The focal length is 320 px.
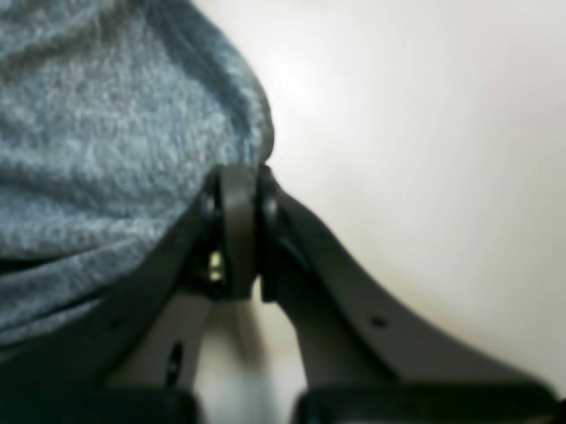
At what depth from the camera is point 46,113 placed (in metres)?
0.142

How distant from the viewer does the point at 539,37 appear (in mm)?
208

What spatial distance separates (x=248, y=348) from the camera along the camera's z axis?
0.157 meters

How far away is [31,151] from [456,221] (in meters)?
0.216

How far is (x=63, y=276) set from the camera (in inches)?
5.00

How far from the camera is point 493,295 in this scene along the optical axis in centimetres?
18.5

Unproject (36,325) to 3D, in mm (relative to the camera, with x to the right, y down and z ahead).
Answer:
(-104, 48, 125)

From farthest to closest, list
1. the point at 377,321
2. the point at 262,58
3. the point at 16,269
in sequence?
the point at 262,58 > the point at 16,269 > the point at 377,321

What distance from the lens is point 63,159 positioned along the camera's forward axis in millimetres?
137

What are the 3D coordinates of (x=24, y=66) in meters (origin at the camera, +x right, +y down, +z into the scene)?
(-0.123, -0.069, 0.141)

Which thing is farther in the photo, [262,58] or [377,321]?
[262,58]

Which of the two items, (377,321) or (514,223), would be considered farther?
(514,223)

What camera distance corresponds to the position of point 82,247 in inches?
5.17

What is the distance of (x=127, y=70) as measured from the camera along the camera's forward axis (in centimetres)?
15.5

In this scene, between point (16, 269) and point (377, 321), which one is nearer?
point (377, 321)

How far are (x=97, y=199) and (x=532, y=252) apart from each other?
22.8 centimetres

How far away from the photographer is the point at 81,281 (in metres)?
0.128

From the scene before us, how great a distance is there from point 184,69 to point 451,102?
14.9 cm

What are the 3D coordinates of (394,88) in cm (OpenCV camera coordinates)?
(6.2, -6.9, 18.8)

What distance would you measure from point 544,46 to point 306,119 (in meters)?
0.155

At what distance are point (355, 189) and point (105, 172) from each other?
0.408ft

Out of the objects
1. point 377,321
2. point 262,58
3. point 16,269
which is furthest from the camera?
point 262,58

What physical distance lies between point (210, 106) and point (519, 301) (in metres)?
0.193
